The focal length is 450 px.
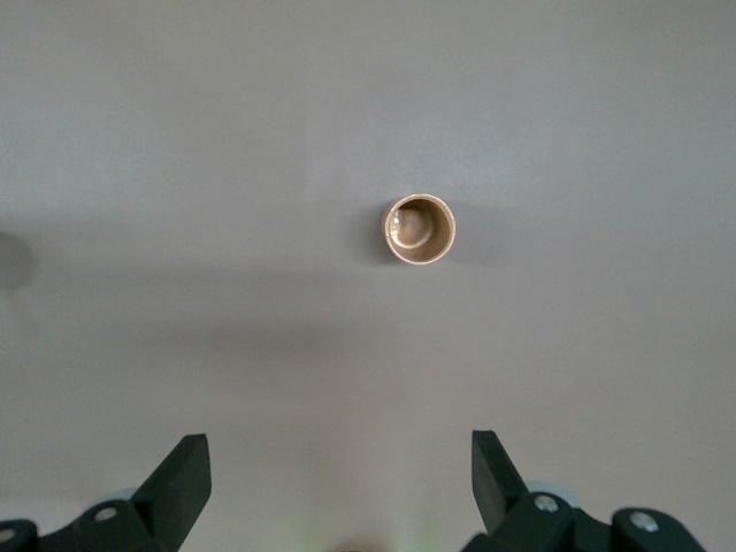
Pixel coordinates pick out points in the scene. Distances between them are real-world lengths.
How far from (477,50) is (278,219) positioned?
1.169 ft

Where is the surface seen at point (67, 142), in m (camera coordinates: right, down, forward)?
(-0.425, -0.190, 0.617)

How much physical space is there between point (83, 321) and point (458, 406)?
577 mm

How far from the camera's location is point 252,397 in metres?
0.676

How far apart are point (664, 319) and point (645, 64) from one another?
360 millimetres

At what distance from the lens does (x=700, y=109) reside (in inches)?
23.88

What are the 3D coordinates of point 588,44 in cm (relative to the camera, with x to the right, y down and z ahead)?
(29.3, -31.5, 59.4)

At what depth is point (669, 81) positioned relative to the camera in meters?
0.601

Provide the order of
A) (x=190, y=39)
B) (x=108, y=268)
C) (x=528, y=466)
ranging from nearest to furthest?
(x=190, y=39)
(x=108, y=268)
(x=528, y=466)

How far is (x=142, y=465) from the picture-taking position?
0.694 metres

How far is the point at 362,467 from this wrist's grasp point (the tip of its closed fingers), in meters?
0.581

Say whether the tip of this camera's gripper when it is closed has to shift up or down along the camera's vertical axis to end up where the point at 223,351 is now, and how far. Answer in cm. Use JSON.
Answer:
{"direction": "down", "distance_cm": 5.0}

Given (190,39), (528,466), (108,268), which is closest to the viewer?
(190,39)

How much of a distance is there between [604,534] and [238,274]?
0.602 m

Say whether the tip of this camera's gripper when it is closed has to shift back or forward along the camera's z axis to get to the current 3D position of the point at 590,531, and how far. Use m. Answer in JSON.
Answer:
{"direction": "back", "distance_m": 0.063}

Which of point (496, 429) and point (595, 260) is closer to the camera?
point (595, 260)

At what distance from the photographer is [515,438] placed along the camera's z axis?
0.685 metres

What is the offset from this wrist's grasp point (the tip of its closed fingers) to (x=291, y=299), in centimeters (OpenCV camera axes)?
(-10.5, -2.8, 48.8)

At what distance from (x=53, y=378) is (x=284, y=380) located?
1.161ft

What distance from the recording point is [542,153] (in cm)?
61.7

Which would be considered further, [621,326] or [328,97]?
[621,326]

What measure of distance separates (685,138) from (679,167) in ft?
0.129

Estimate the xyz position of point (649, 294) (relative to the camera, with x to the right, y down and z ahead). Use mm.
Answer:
(409, 25, 648)

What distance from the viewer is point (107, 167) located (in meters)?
0.622

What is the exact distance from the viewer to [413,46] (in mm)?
595

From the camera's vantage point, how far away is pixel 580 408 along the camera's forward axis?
2.221ft
